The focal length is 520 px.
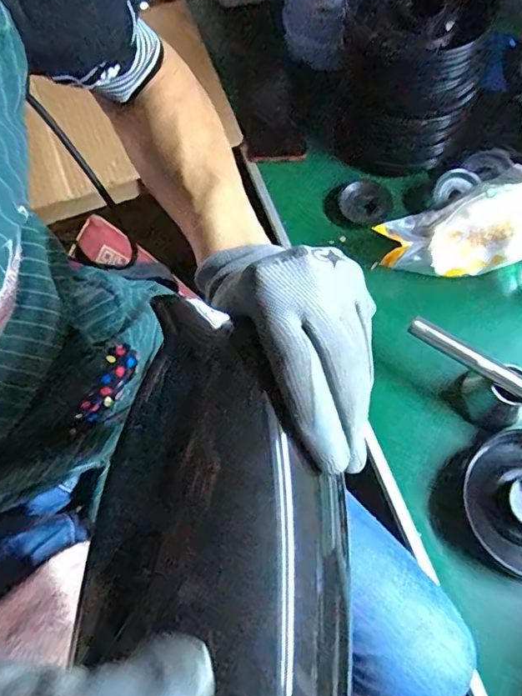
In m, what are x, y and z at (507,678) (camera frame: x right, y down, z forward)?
(0.204, 0.272, 0.441)

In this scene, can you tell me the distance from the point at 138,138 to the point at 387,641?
403 millimetres

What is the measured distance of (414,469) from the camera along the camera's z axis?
504mm

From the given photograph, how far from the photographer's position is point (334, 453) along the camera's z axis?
23.0 cm

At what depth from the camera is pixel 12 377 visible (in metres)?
0.374

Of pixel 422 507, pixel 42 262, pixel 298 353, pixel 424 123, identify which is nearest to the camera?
pixel 298 353

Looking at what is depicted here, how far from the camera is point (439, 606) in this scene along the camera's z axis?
0.399 meters

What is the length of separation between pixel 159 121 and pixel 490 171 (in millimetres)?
391

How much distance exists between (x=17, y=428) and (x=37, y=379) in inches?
1.43

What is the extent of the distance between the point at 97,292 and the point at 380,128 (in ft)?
1.322

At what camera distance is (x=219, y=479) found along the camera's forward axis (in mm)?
254

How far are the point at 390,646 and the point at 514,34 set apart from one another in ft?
1.941

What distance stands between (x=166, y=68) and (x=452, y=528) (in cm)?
44.7

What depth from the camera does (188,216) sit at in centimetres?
33.6

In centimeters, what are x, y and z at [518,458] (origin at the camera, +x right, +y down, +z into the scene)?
(23.7, 10.1, 47.5)

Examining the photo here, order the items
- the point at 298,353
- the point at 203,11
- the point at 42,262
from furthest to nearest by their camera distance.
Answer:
the point at 203,11
the point at 42,262
the point at 298,353

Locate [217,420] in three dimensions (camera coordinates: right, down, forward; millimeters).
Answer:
(-21, 34, 253)

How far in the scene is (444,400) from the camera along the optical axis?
51.6 centimetres

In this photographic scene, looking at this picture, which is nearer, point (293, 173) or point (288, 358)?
point (288, 358)

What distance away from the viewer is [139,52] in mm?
334

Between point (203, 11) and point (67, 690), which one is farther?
point (203, 11)

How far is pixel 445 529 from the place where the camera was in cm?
47.2

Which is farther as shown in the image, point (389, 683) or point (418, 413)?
point (418, 413)
